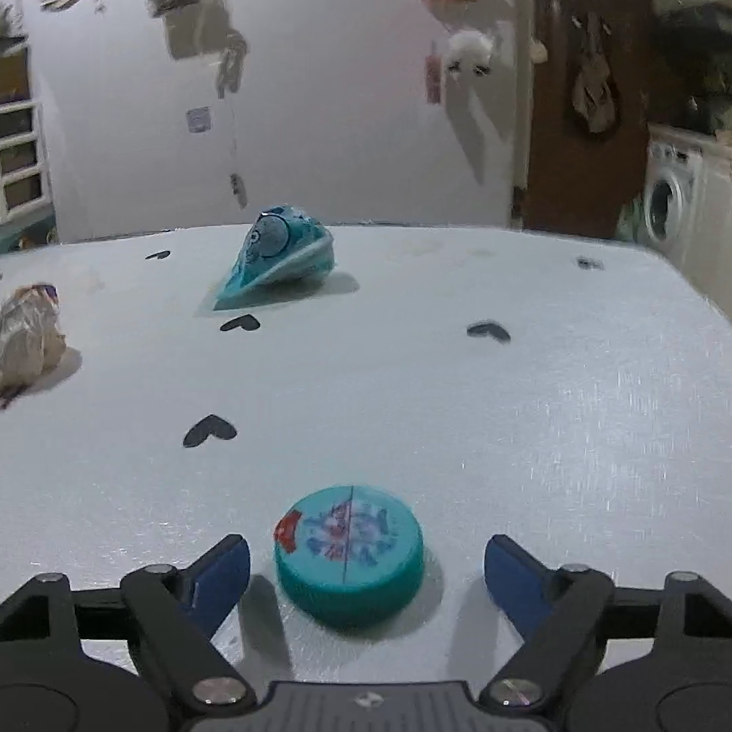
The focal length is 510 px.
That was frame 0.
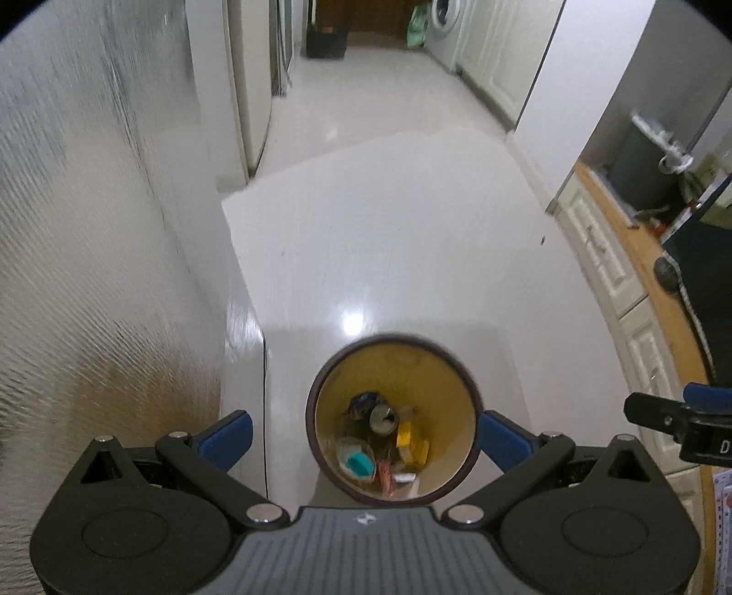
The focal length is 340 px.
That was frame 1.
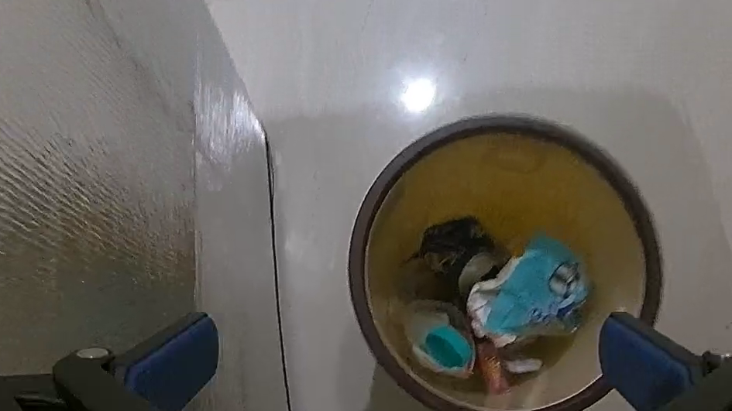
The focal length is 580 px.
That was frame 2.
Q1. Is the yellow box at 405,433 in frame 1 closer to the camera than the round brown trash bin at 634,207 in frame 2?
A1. nope

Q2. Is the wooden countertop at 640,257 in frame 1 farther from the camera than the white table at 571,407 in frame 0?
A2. yep

